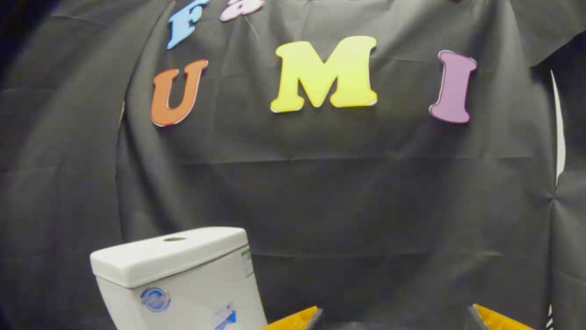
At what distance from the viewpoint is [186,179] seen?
1206mm

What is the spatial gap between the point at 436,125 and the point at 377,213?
16.64 inches

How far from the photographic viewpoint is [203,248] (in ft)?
1.579

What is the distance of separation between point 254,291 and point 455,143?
0.853 meters

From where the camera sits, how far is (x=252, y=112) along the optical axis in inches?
43.62

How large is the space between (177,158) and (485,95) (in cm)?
130.4

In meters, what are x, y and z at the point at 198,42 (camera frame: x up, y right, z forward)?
(0.704, -0.549, 1.245)

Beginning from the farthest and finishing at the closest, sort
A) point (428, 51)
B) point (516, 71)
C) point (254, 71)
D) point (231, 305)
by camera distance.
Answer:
point (254, 71)
point (428, 51)
point (516, 71)
point (231, 305)

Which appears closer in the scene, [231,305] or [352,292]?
[231,305]

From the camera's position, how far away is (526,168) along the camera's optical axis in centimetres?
71.5

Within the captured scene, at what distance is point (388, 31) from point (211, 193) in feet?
3.349

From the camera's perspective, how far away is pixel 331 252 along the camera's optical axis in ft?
3.350

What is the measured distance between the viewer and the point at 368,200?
97.7cm

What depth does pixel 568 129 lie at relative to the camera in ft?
1.760

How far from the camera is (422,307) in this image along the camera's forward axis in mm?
886

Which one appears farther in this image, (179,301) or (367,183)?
(367,183)

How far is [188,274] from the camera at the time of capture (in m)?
0.425

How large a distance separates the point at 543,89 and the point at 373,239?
0.889 m

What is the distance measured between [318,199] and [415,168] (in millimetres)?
373

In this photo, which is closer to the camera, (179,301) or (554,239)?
(179,301)

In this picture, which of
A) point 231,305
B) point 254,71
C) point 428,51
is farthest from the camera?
point 254,71

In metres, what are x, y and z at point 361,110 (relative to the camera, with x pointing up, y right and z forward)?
(0.224, 0.233, 0.974)

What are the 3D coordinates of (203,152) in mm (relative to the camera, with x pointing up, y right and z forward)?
(70, -398, 1181)
